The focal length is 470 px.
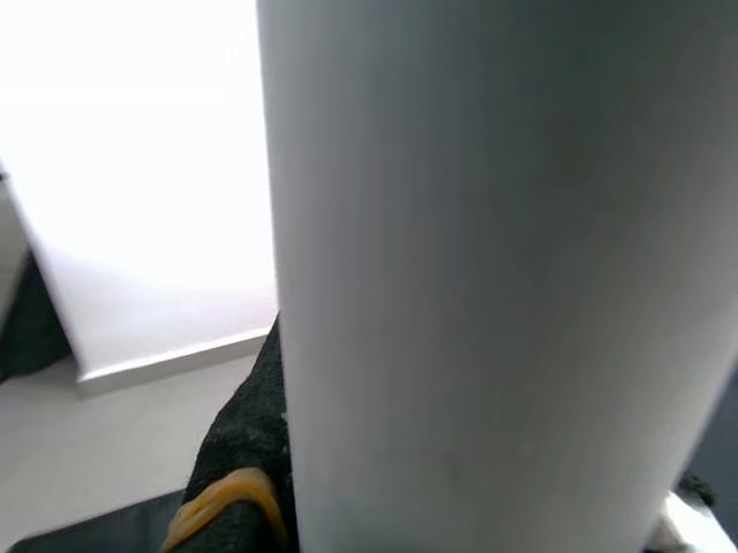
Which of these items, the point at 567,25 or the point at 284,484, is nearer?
the point at 567,25

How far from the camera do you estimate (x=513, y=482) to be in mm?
59

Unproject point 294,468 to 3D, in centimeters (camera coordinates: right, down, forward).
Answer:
(-1.1, 2.8, 6.7)

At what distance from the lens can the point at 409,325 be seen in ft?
0.179

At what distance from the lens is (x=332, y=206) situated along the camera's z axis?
0.054 m

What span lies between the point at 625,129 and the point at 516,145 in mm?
10

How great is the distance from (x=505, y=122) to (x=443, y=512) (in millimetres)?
49

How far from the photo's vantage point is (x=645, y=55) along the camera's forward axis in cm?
4.2

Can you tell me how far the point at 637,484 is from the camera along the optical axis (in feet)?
0.201

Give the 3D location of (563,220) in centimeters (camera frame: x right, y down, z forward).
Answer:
(1.9, -0.5, 4.6)

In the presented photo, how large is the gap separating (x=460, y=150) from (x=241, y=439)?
50 millimetres

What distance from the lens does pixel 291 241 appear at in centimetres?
6.0

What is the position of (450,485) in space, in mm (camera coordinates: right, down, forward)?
(11, 28, 60)

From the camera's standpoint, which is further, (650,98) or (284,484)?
(284,484)

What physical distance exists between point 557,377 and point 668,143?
27 mm

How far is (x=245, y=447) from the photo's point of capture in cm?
6.6

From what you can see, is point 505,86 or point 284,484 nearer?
point 505,86

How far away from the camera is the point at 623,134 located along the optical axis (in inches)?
1.72

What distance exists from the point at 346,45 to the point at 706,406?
63mm

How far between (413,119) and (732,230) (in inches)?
1.48

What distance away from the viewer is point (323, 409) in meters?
0.063
